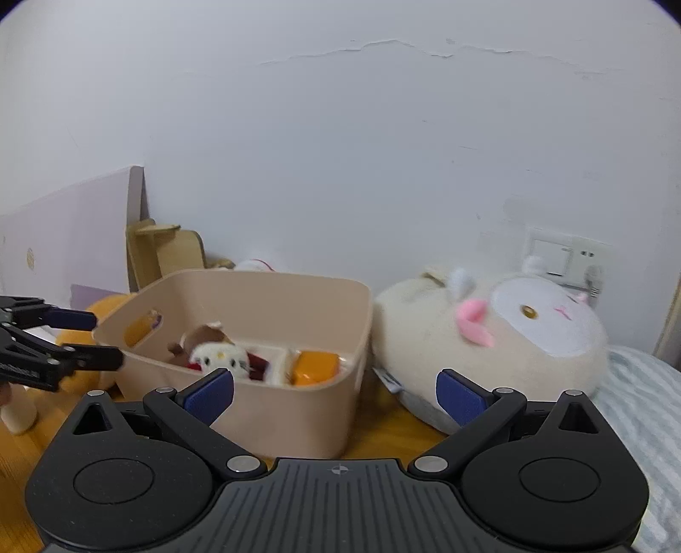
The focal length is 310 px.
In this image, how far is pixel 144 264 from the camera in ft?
2.004

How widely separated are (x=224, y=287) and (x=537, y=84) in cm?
56.6

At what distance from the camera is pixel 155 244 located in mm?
620

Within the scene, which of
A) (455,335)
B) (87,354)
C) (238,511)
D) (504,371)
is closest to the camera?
(238,511)

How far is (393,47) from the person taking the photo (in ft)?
1.222

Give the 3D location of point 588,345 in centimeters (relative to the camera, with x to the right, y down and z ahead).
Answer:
(25.3, 4.7, 24.7)

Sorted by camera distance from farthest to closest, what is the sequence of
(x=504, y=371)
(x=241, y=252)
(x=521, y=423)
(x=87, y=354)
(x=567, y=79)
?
(x=241, y=252) → (x=567, y=79) → (x=504, y=371) → (x=87, y=354) → (x=521, y=423)

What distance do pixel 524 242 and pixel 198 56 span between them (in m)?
0.695

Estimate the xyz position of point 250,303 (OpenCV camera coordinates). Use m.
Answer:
(-0.123, 0.007, 0.429)

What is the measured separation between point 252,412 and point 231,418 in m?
0.027

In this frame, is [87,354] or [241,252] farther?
[241,252]

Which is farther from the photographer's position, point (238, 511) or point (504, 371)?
point (504, 371)

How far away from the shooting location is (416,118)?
1.367 feet

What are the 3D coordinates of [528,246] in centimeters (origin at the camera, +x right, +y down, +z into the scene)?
(30.7, -8.4, 44.5)

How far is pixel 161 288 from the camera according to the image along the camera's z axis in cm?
40.0

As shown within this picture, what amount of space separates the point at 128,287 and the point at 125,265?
5.3 centimetres

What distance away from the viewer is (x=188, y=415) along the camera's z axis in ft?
0.240

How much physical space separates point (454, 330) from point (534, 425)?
200 millimetres

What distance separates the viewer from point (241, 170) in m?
0.532

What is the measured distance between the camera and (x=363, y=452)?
0.293m

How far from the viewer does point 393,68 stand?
38.9 centimetres

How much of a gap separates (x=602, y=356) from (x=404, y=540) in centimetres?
35.2

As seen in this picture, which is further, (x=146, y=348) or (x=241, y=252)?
(x=241, y=252)
